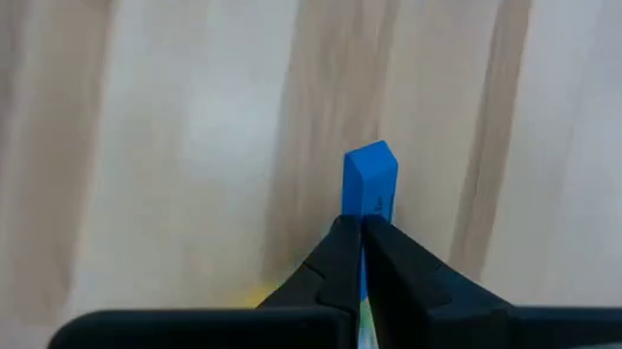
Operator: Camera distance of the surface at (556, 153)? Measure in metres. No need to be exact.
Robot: Roughly 0.17 metres from the viewpoint.
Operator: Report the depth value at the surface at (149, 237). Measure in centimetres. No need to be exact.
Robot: 19 centimetres.
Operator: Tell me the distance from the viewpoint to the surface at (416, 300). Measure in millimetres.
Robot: 61 millimetres, roughly.
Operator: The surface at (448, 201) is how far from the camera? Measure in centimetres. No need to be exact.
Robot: It's roughly 18 centimetres from the lens.
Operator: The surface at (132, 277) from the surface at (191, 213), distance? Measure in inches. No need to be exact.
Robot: Estimated: 2 inches.
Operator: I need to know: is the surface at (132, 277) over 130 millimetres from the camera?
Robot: Yes.
